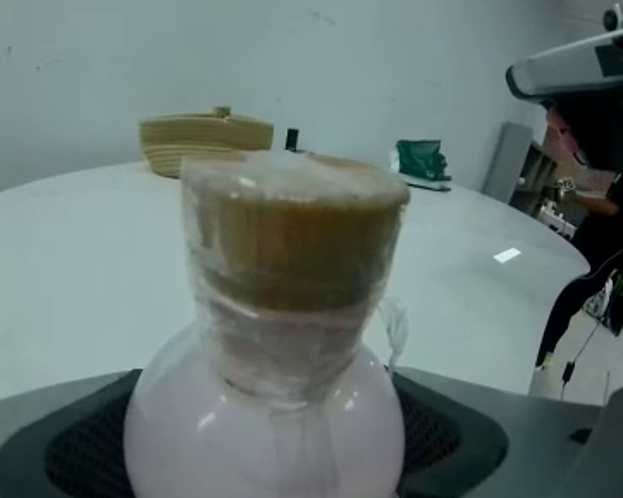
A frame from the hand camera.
camera-nearest of pixel 109,88 and pixel 154,324 - Pixel 154,324
camera-nearest of pixel 169,278 and pixel 105,300 - Pixel 105,300
camera-nearest of pixel 123,252 and pixel 350,111 - Pixel 123,252
